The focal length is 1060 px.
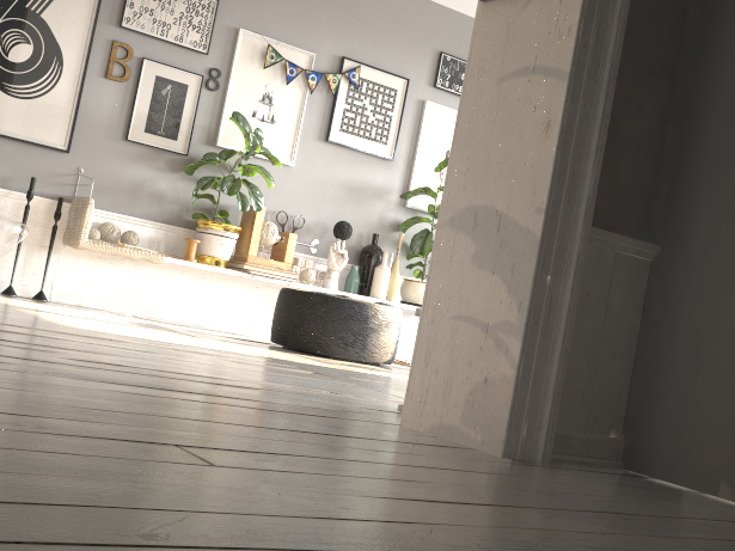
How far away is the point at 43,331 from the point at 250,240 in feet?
9.83

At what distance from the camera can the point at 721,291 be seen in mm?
2604

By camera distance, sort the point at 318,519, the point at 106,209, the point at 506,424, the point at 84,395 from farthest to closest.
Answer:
the point at 106,209
the point at 506,424
the point at 84,395
the point at 318,519

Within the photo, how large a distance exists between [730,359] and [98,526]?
5.97 feet

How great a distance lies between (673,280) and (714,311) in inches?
6.2

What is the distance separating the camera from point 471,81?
2.86 metres

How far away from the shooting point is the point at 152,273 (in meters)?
6.69

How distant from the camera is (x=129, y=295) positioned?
6.62m

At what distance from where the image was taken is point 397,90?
7583 mm

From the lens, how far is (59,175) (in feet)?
20.7

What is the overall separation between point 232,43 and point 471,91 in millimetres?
4308

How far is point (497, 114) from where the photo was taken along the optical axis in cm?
274

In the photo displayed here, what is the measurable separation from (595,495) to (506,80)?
44.2 inches

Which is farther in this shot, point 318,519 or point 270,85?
point 270,85

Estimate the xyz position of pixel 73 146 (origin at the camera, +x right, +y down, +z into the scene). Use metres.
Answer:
(-1.76, -0.78, 6.36)

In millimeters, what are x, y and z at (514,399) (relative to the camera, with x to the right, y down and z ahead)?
(350, 295, 2518)

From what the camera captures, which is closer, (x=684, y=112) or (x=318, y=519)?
(x=318, y=519)

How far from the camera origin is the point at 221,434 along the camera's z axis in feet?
6.68

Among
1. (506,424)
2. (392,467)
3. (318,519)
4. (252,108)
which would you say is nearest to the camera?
(318,519)

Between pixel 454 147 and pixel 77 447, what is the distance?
5.10ft

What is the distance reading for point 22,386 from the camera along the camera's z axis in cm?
219

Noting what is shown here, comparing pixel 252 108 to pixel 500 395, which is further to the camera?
pixel 252 108

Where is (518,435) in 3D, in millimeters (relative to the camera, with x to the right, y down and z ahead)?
(360, 382, 2532)
